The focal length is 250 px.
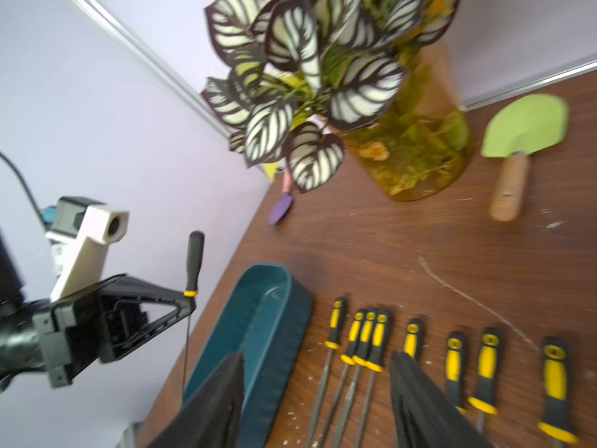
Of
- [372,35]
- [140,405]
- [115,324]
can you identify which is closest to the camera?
[372,35]

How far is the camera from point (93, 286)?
0.24m

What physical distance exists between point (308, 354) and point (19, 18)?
2.784ft

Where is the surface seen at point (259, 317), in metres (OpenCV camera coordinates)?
(-0.075, 0.168, 0.484)

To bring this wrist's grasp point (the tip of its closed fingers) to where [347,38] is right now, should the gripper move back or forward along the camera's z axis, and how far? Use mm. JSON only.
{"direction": "forward", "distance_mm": 84}

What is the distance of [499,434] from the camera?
19.2 cm

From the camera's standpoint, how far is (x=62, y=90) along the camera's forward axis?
0.57 meters

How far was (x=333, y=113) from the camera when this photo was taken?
220mm

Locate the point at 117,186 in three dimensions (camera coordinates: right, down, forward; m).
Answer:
(-0.446, -0.086, 0.629)

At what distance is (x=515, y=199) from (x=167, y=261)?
0.72 meters

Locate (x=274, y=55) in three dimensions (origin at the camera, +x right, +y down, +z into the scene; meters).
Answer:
(-0.018, -0.120, 0.192)

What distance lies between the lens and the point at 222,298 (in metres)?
0.66

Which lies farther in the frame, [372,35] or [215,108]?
[215,108]

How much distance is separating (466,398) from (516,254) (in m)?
0.14

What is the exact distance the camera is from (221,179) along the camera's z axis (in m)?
0.78

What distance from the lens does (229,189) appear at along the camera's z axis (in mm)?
797

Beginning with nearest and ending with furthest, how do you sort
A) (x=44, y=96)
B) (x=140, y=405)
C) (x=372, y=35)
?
1. (x=372, y=35)
2. (x=44, y=96)
3. (x=140, y=405)

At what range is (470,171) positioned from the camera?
0.33m

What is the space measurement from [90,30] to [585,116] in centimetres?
93.3

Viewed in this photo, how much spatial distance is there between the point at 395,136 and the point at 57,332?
370 millimetres

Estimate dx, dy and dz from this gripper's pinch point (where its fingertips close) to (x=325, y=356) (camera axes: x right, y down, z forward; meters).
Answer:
(0.030, 0.117, 0.247)

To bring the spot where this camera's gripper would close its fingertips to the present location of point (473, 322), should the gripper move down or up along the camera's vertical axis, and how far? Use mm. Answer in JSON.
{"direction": "down", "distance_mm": 38}

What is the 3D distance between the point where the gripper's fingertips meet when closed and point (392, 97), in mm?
179

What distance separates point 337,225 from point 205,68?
1.732 feet

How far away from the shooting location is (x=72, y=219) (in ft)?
0.78

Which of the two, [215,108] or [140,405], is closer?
[215,108]

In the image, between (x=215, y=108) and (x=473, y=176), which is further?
(x=473, y=176)
